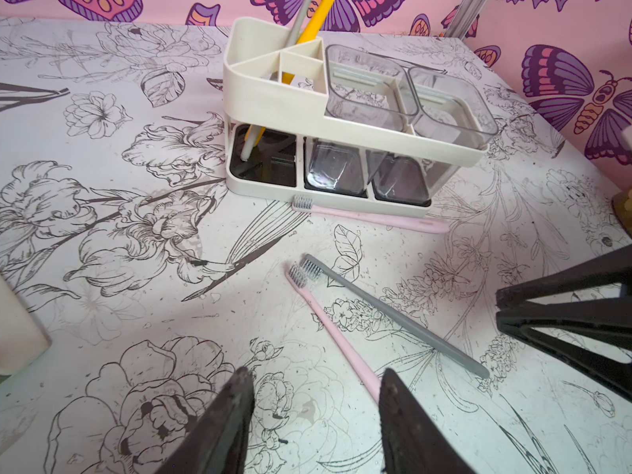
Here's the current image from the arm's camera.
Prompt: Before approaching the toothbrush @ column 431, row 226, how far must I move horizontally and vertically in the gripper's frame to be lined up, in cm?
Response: Right by 12.9 cm and down by 4.2 cm.

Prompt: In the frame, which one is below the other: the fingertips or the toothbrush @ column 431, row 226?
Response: The fingertips.

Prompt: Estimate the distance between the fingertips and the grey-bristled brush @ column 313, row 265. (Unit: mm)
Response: ~147 mm.

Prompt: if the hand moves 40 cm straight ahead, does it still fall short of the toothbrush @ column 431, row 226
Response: No.

